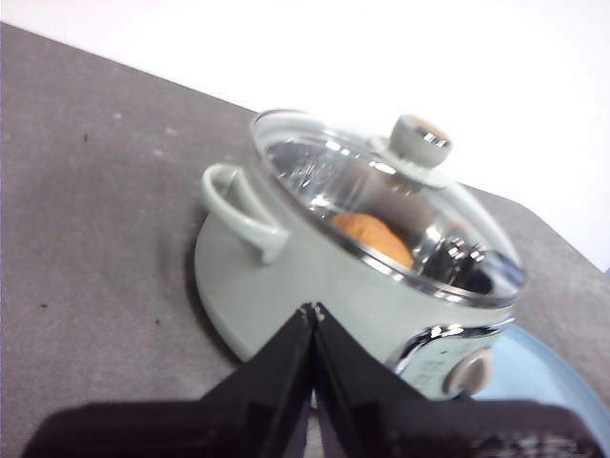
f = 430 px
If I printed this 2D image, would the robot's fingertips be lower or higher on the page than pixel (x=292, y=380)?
higher
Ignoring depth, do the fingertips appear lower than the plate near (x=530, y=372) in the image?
no
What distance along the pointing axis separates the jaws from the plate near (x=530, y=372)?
0.278 m
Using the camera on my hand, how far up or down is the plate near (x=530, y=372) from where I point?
down by 0.243 m
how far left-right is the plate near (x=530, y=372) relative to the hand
right by 0.240 m
